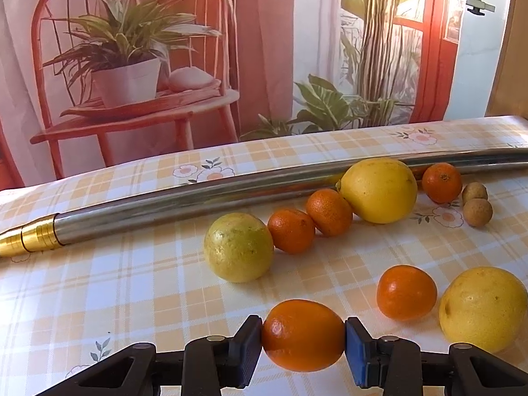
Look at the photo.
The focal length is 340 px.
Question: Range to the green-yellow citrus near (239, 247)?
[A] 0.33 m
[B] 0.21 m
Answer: B

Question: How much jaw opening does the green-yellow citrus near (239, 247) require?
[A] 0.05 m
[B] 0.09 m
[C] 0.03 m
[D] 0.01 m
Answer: A

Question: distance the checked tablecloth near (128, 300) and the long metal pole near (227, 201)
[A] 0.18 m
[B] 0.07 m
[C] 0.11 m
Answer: C

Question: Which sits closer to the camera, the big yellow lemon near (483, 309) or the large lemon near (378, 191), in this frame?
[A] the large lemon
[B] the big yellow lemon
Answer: B

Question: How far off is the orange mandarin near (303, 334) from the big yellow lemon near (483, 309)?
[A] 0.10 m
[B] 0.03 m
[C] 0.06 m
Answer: A

